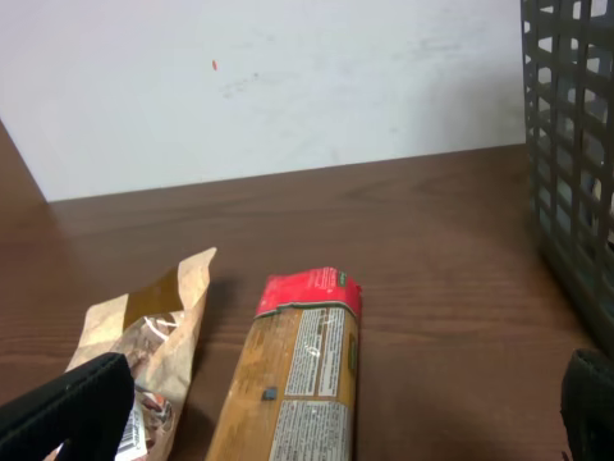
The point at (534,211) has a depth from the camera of 36.5 centimeters.
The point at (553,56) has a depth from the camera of 25.5 centimeters.
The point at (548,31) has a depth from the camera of 25.4 centimeters.
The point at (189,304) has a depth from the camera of 35.1 centimeters.
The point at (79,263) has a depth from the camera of 52.4 centimeters.
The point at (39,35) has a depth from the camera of 58.1 centimeters.
